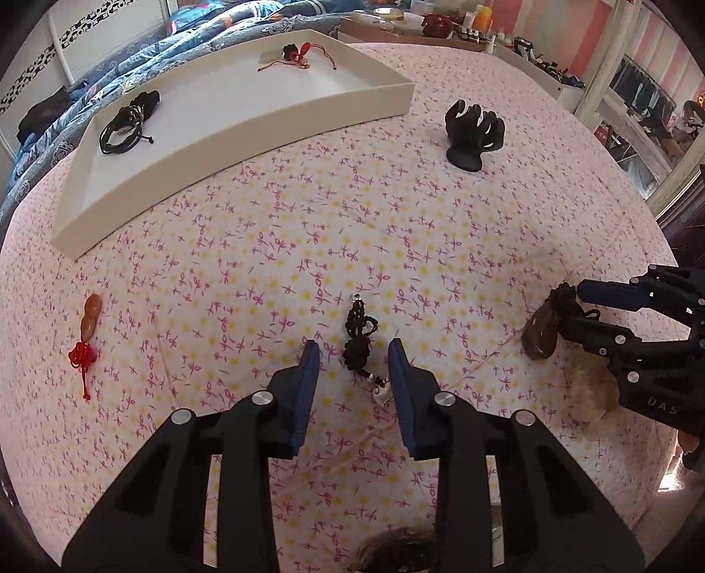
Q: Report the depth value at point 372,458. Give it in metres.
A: 0.108 m
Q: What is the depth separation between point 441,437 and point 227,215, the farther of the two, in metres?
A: 0.091 m
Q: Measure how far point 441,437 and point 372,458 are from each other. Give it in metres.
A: 0.059 m
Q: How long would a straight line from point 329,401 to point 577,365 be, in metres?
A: 0.162 m
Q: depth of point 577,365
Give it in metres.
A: 0.129 m
